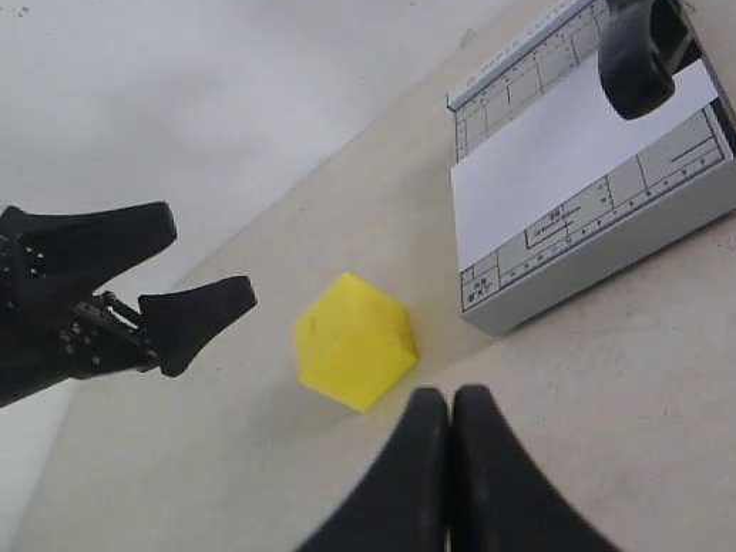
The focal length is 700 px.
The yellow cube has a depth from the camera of 470 mm.
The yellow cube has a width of 87 mm.
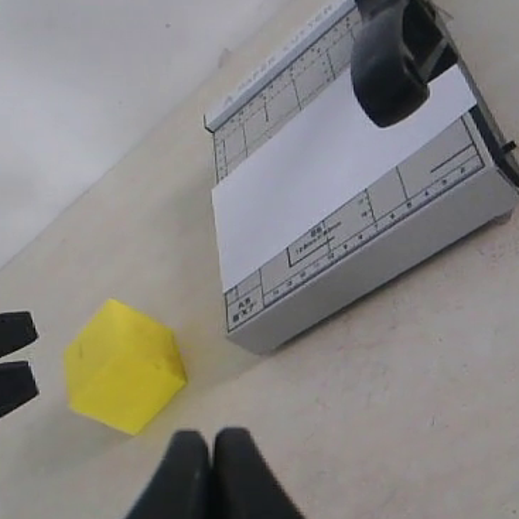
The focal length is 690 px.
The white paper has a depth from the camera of 423 mm.
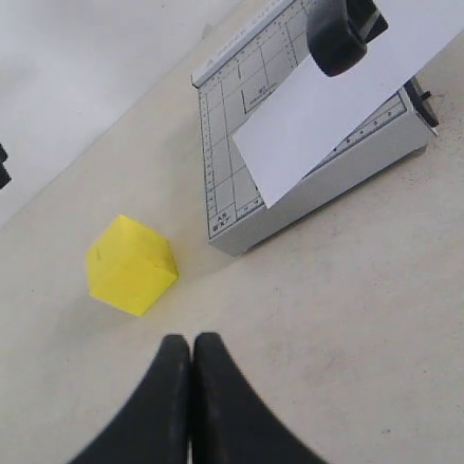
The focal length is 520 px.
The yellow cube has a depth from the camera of 466 mm.
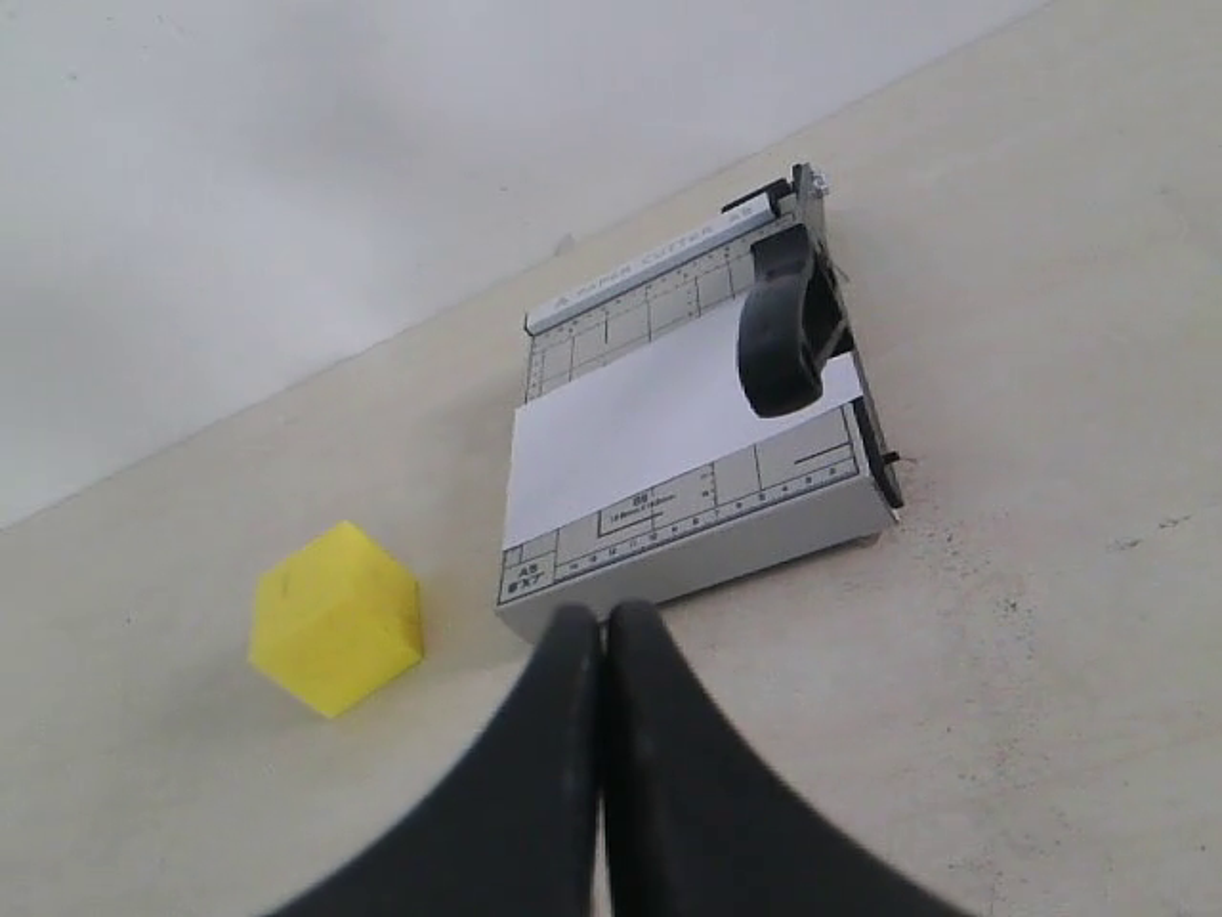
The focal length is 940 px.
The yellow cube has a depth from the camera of 458 mm.
